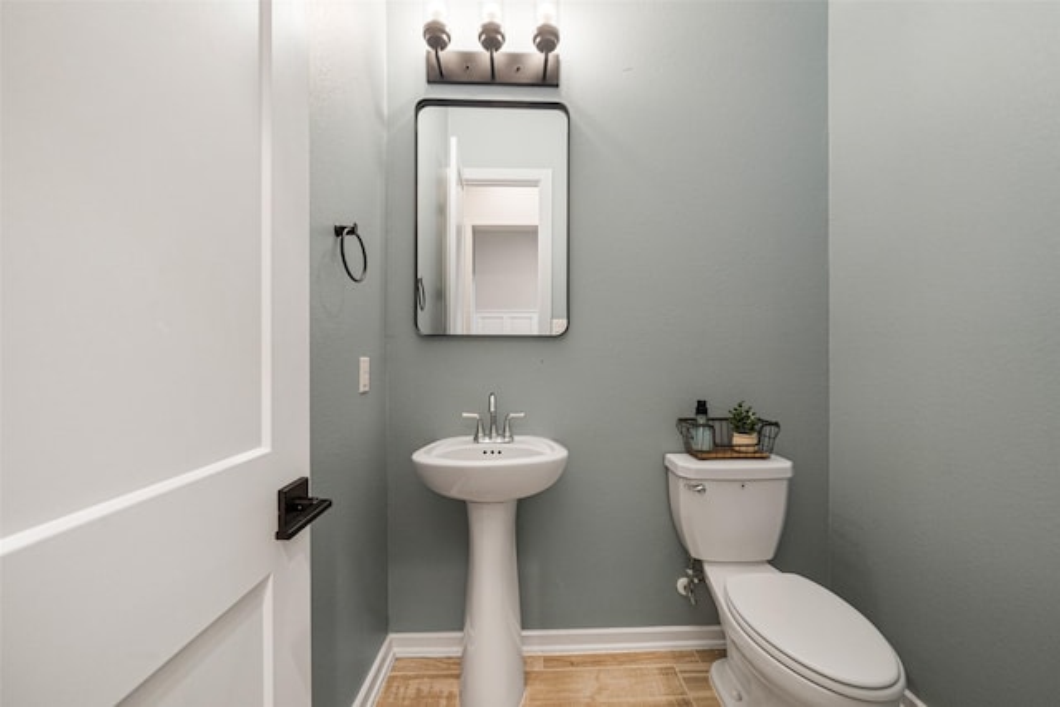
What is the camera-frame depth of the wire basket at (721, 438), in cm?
156.2
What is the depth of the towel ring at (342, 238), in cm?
114.4
